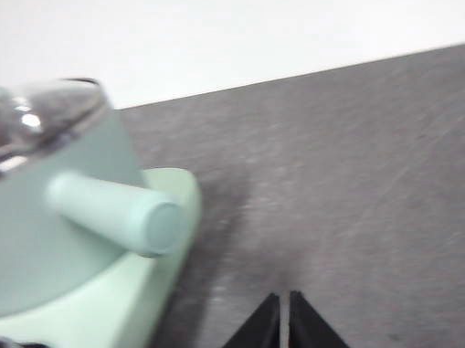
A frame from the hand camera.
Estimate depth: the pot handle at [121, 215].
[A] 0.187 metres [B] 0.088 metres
A
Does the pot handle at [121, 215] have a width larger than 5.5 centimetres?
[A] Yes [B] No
B
